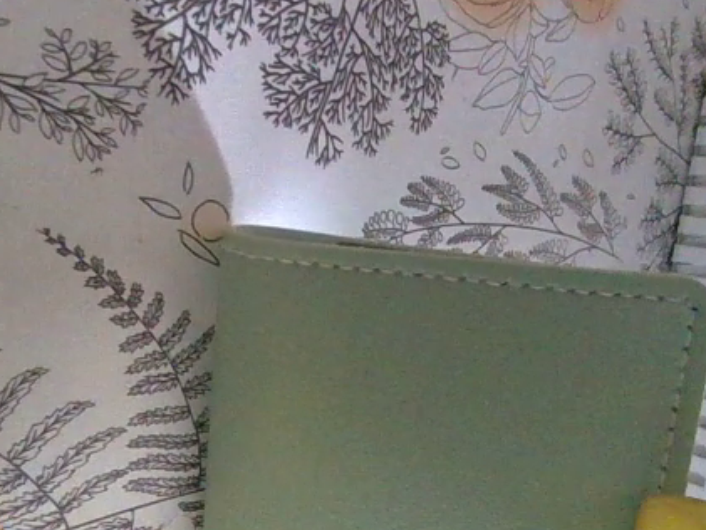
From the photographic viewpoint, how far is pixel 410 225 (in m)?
0.145

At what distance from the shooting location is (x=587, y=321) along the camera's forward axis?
3.65 inches

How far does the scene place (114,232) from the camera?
101 millimetres

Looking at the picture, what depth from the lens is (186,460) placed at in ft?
0.384

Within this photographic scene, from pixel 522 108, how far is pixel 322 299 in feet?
0.301

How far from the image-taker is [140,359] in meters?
0.108

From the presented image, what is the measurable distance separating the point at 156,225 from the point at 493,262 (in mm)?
54

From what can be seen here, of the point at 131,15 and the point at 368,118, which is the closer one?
the point at 131,15

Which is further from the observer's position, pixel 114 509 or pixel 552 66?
pixel 552 66

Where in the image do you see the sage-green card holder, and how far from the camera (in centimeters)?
(433, 446), 9.7 centimeters

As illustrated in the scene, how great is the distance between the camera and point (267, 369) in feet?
0.329

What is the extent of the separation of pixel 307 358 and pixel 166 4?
0.059 meters

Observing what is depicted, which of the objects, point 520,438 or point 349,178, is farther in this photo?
point 349,178

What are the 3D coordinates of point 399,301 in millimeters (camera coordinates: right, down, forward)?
(7, 5, 95)

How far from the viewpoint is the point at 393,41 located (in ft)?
0.437

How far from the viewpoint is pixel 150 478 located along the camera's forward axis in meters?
0.112

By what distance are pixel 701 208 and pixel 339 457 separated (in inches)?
6.94

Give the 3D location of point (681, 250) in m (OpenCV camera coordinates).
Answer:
(0.111, -0.005, 0.229)
